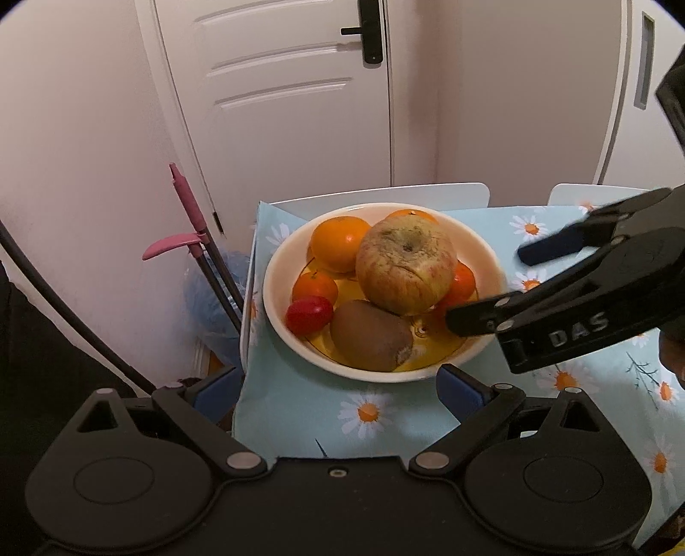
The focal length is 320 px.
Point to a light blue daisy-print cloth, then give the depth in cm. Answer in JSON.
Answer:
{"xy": [342, 410], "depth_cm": 21.6}

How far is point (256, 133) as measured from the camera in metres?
1.041

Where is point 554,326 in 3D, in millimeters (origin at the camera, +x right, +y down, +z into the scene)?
(72, 10, 89)

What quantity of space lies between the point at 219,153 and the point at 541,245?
1.188m

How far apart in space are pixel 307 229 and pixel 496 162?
71.8cm

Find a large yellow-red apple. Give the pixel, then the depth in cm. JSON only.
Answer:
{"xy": [405, 265], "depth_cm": 19.6}

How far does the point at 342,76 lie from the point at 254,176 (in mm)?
516

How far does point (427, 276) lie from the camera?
0.638ft

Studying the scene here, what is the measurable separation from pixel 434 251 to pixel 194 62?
1127mm

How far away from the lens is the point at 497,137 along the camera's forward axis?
708 mm

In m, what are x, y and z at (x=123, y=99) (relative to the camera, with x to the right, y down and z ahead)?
(-0.630, -0.579, 0.637)

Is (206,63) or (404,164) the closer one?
(206,63)

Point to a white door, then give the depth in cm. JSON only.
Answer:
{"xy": [291, 99], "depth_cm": 96.2}

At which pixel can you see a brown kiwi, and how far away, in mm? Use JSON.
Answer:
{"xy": [370, 339], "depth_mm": 206}

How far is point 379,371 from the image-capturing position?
0.204 m

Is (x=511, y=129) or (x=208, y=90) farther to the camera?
(x=208, y=90)

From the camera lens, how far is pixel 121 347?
2.138 feet

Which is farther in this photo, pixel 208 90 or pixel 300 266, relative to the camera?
pixel 208 90

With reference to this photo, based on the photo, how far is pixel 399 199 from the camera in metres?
0.342

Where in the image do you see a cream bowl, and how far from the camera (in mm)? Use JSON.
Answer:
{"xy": [278, 316], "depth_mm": 234}

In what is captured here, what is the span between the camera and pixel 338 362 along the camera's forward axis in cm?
21.8

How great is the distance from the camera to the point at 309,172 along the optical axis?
119.2 centimetres

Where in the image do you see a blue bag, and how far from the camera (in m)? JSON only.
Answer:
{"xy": [201, 299], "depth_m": 0.875}
